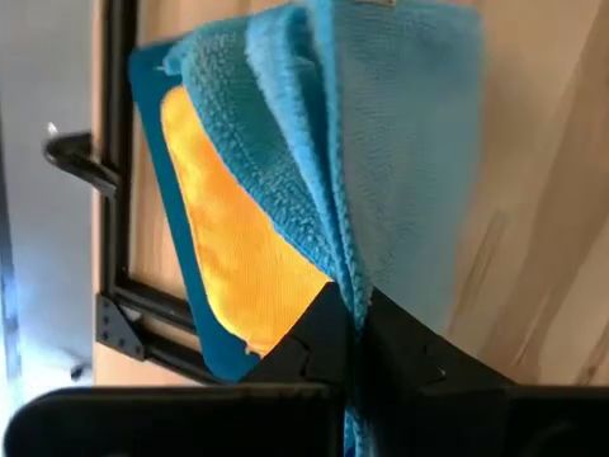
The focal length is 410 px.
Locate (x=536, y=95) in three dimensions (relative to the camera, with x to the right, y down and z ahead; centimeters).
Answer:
(14.4, -8.3, 25.0)

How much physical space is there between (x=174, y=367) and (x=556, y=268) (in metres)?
0.357

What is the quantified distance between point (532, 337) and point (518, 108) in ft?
0.546

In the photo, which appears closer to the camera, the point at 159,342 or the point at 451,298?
the point at 451,298

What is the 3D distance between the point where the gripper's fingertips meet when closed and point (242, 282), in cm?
17.0

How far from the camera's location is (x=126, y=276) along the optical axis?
41.5 cm

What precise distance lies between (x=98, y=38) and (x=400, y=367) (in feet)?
1.174

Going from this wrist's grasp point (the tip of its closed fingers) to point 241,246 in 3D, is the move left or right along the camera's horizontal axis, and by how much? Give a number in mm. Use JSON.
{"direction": "left", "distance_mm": 54}

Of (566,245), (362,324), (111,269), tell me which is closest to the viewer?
(362,324)

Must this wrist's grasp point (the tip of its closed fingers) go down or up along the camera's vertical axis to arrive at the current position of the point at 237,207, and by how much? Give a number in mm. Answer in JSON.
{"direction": "up", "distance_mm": 33}

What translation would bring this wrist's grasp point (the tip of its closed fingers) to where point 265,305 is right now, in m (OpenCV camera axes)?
(-0.039, 0.030, 0.158)

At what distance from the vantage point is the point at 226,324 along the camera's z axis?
0.916 ft

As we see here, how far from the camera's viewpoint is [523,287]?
0.289m

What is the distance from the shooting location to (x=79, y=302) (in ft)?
5.382

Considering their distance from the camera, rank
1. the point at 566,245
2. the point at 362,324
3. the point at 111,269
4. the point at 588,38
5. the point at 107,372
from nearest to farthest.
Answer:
the point at 362,324 < the point at 588,38 < the point at 566,245 < the point at 111,269 < the point at 107,372

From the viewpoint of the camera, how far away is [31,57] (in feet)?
4.387

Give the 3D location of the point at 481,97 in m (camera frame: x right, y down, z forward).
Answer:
(0.114, -0.084, 0.260)

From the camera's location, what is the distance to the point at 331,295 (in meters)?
0.096

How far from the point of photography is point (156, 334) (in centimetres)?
42.8

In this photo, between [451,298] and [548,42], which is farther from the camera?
[451,298]

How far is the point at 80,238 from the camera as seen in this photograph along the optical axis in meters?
1.521

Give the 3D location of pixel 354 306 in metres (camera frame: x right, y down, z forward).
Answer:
(0.011, 0.017, 0.088)

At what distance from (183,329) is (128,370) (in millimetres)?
115

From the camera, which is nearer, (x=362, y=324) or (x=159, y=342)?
(x=362, y=324)

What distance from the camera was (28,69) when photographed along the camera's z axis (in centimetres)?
135.6

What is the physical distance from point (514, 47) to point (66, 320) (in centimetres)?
188.7

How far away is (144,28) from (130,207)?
15.5 centimetres
